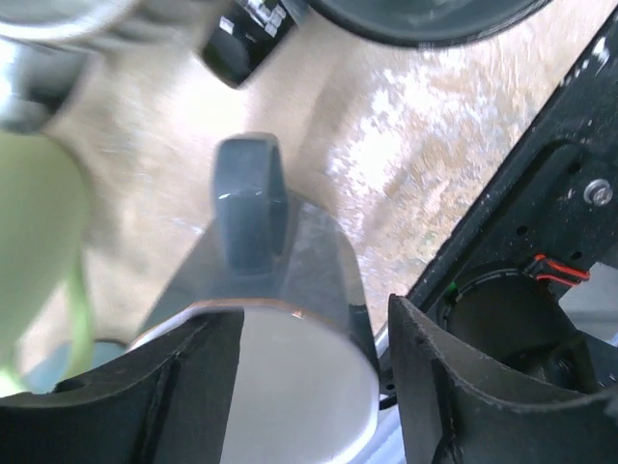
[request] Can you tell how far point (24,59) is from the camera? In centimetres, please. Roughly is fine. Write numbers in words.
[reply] Twelve centimetres
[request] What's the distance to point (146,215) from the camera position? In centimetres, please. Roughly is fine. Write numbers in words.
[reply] Twenty-three centimetres
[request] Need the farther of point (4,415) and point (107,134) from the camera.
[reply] Point (107,134)
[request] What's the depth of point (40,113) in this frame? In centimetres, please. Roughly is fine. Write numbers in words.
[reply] Fourteen centimetres
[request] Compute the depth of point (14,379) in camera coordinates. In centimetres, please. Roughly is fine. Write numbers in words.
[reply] Sixteen centimetres
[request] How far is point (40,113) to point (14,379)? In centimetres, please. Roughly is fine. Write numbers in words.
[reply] Ten centimetres
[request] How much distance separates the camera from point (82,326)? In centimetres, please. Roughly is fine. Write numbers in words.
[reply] Twenty centimetres
